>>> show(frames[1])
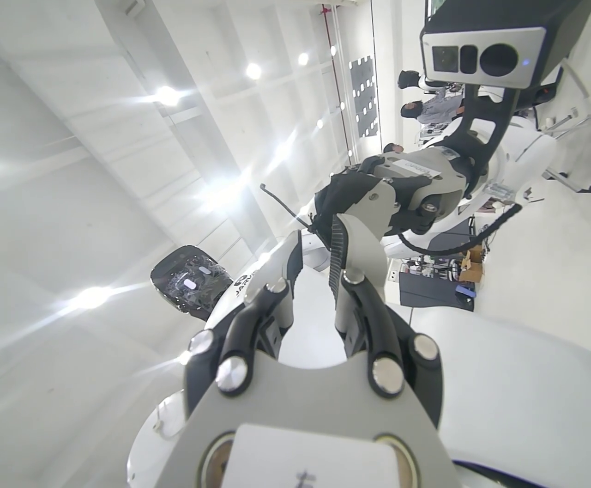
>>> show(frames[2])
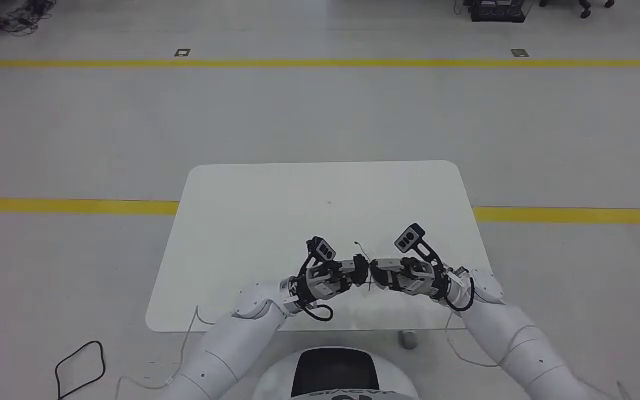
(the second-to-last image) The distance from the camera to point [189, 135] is 3.9 m.
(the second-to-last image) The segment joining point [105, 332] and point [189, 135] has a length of 3.5 m.
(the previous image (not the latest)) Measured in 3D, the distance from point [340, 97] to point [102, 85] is 5.9 m.
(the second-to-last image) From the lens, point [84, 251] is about 3.1 m away.
